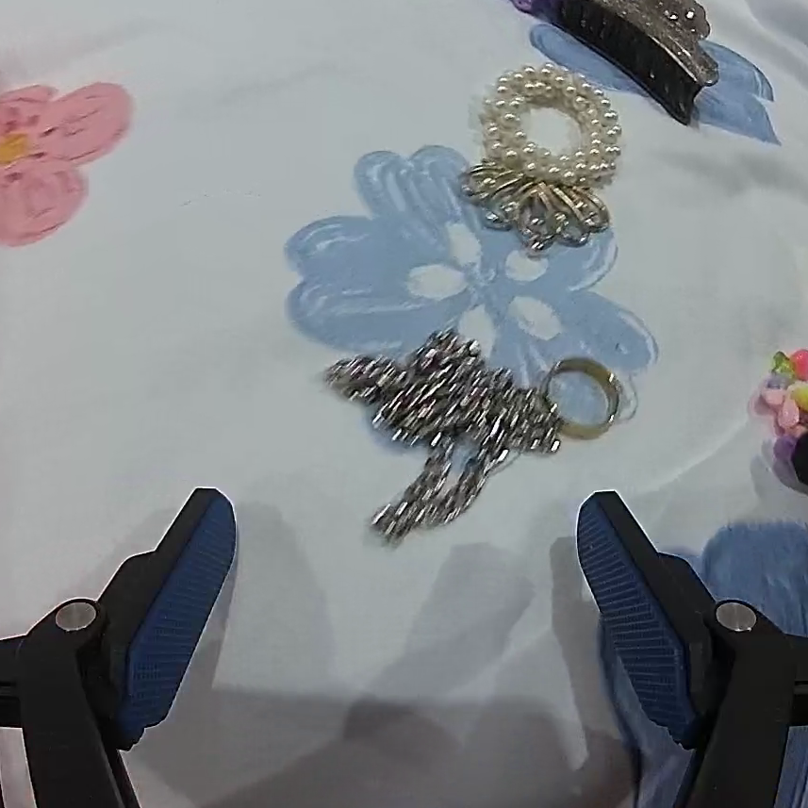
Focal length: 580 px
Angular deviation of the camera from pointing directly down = 24 deg
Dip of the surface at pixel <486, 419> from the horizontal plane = 1 deg
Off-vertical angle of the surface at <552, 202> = 84 deg
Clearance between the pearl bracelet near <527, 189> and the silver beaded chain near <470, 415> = 44 mm
